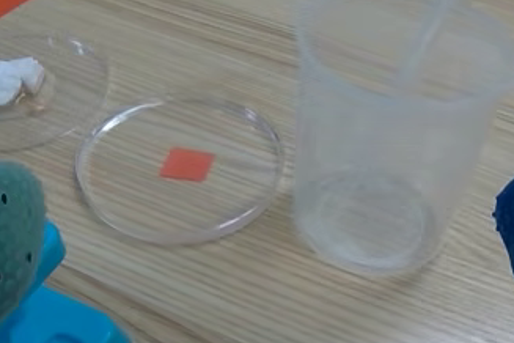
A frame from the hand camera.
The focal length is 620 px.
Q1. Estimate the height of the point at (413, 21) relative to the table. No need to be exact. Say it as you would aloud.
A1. Eight centimetres.

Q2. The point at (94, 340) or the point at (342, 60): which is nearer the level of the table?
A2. The point at (94, 340).

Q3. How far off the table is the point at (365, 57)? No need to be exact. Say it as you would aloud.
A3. Seven centimetres.

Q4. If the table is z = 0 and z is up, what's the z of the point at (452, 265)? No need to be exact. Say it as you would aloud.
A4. Zero centimetres.

